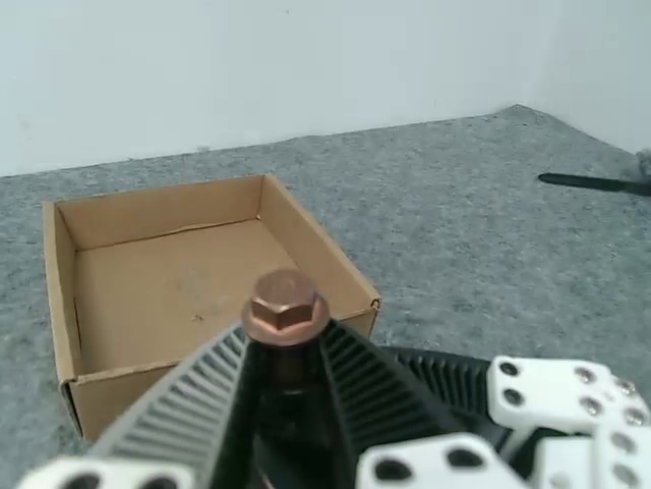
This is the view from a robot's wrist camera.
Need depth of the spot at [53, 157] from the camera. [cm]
50.4
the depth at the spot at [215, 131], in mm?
568
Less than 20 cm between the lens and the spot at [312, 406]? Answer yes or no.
yes
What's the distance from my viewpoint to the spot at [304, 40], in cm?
55.4
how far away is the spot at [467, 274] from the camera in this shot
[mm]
424
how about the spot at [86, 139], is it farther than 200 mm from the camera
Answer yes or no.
yes
